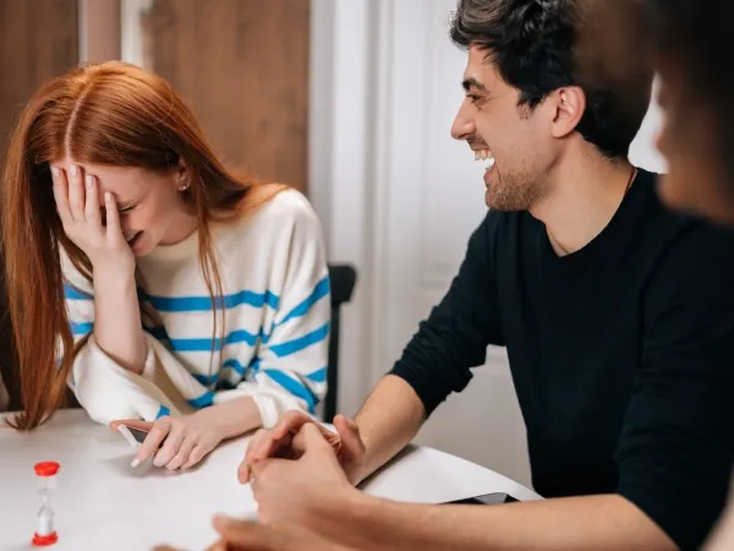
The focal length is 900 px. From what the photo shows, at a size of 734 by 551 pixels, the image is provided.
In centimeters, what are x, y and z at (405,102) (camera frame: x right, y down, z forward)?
(10, -47, 244)

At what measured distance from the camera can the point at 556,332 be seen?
1298 mm

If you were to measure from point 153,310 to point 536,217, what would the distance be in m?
0.67

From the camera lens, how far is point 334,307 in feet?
6.08

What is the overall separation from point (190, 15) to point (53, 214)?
3.52 ft

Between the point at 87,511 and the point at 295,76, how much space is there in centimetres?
152

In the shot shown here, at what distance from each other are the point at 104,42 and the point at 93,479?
1.37m

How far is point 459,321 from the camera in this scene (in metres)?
1.46

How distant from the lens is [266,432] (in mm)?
1185

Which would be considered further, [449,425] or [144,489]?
[449,425]

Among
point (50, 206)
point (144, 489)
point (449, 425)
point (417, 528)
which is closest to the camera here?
point (417, 528)

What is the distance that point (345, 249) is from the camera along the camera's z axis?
8.13ft

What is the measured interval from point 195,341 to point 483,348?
0.49 m

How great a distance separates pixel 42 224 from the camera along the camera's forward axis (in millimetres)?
1435

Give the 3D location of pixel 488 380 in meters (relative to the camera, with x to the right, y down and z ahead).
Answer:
(0.34, 0.30, 2.55)

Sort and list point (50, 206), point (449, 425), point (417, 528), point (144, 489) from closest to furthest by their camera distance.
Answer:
point (417, 528)
point (144, 489)
point (50, 206)
point (449, 425)

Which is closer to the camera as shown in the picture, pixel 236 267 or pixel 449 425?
pixel 236 267

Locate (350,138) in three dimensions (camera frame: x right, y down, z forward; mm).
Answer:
(-44, -365, 2420)

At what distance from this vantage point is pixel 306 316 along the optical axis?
1553mm

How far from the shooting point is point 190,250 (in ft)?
5.04

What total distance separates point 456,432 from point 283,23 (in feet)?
4.04

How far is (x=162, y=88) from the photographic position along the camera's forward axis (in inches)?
55.6

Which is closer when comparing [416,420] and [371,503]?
[371,503]
